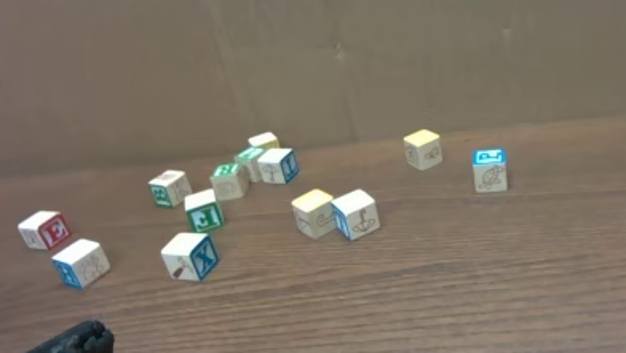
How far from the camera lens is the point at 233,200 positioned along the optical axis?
1.931 feet

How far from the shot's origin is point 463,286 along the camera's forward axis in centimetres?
36.8

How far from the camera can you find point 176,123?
733 mm

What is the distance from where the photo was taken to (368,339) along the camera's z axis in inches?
13.79

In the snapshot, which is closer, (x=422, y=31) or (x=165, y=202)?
(x=422, y=31)

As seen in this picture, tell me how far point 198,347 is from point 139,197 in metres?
0.315

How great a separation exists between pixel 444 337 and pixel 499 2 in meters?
0.372

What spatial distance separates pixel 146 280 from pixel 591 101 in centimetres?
50.1

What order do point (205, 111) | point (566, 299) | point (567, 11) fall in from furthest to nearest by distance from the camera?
point (205, 111)
point (567, 11)
point (566, 299)

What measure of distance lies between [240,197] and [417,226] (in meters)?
0.220

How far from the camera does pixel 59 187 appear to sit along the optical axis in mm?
757

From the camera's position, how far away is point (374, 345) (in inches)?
13.49

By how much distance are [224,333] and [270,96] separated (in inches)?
13.62

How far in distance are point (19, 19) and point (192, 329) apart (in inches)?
21.19

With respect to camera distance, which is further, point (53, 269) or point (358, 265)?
point (53, 269)

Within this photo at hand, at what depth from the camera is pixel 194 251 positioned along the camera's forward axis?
0.455 m

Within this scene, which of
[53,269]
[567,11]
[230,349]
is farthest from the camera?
[53,269]

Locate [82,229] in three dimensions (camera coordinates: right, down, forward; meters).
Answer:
(-0.252, 0.058, 0.617)

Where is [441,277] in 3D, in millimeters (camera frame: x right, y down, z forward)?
(98, 76, 385)

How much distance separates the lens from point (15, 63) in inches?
30.26

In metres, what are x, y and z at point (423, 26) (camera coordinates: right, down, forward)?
(0.125, -0.169, 0.566)

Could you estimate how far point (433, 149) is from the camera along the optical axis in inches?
21.11

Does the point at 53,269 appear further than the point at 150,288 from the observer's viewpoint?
Yes
